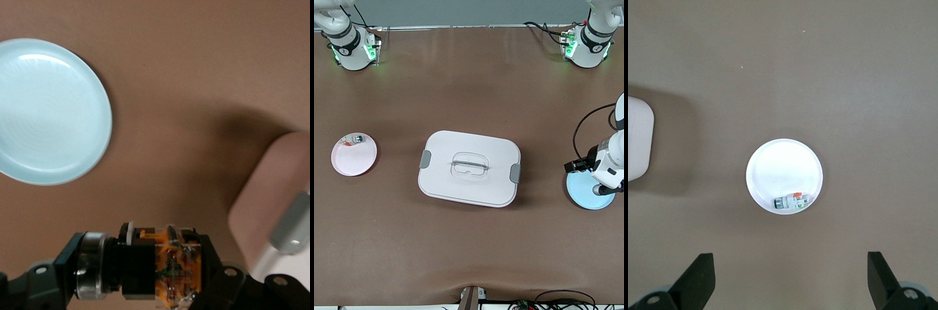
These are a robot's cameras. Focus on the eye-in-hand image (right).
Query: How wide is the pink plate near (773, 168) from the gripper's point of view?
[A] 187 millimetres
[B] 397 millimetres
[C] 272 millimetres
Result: [A] 187 millimetres
